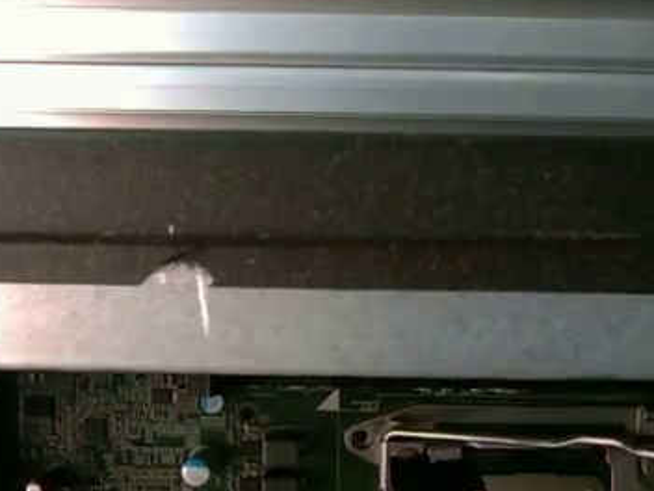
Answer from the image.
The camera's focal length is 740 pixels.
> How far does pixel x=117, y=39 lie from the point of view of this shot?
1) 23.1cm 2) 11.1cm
1) 23.1cm
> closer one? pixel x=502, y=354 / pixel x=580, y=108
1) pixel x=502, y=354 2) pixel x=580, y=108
1) pixel x=502, y=354
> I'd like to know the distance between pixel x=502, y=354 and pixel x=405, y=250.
1.1cm
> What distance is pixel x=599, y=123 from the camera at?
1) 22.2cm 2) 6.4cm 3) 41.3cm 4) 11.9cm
1) 22.2cm
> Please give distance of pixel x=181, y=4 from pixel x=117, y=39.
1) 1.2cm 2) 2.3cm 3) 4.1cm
2) 2.3cm
